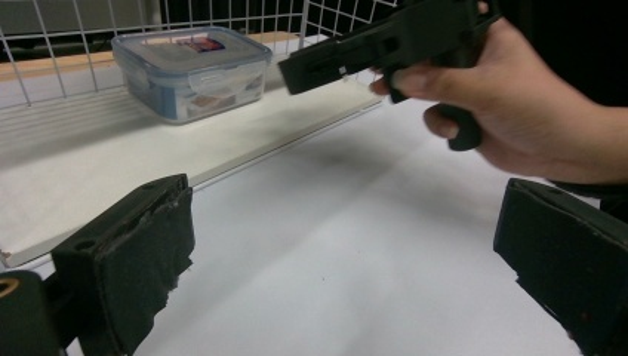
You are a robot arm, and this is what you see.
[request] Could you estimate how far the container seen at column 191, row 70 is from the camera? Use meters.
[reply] Along the camera's viewing axis, the container seen at column 191, row 70 is 0.256 m out.
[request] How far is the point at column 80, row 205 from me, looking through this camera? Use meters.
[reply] The point at column 80, row 205 lies at roughly 0.195 m from the camera.
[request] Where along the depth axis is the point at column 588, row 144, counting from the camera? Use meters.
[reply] The point at column 588, row 144 sits 0.195 m from the camera.
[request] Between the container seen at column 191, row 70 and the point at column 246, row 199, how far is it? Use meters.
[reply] Straight-line distance, the point at column 246, row 199 to the container seen at column 191, row 70: 0.113 m.
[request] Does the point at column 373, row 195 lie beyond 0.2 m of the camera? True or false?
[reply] True
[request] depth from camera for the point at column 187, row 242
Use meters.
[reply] From the lens, the point at column 187, row 242 is about 0.089 m away.
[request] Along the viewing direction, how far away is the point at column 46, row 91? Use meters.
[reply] Looking through the camera, the point at column 46, row 91 is about 0.277 m away.
